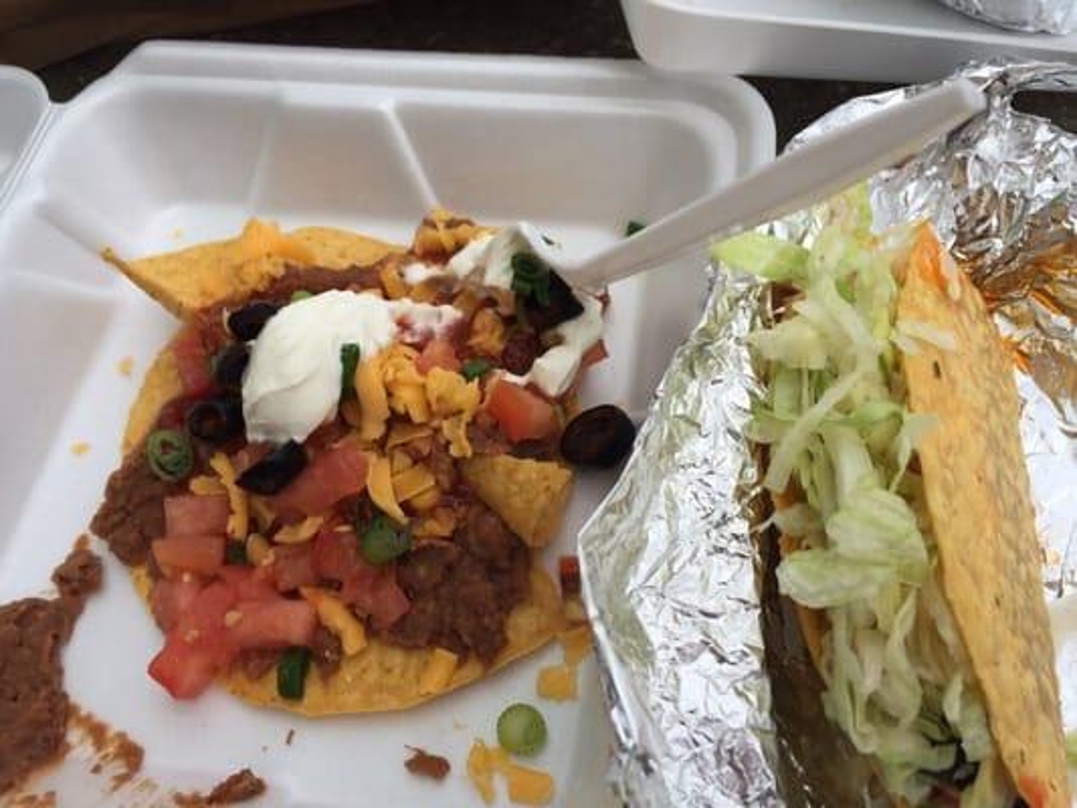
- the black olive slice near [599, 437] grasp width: 1.8 centimeters
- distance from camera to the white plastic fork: 39.3 centimeters
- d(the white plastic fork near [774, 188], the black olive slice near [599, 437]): 11.2 centimeters
